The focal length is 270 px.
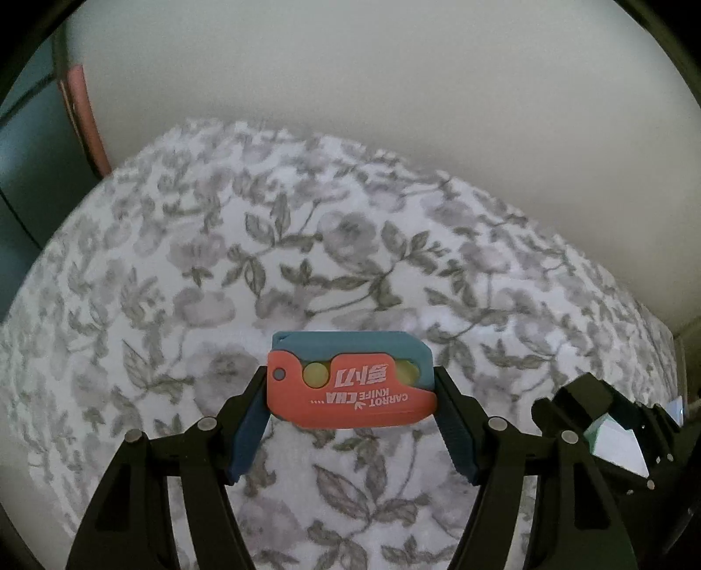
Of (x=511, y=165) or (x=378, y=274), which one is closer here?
(x=378, y=274)

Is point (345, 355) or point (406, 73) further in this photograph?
point (406, 73)

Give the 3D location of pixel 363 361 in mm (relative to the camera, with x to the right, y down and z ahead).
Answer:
(6, 25, 108)

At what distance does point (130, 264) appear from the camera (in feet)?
0.795

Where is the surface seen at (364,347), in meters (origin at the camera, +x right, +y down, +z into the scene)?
(0.006, 0.019, 0.111)

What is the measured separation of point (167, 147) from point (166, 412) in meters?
0.488

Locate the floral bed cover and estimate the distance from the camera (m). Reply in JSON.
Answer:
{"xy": [307, 246], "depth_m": 0.271}

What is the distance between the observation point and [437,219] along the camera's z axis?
1.009 feet

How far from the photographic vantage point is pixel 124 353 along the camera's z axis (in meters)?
0.193

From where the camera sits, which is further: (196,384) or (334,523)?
(196,384)

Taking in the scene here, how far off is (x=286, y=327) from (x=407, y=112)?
1.186ft

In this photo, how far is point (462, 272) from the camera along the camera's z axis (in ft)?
0.885

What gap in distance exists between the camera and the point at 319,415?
0.328 ft

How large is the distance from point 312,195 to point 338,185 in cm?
3.9

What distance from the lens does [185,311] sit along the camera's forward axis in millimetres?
223

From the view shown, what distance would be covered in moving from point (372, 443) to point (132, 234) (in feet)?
1.218

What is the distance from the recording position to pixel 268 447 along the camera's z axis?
17.7 centimetres

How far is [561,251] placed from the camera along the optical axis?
1.026 ft
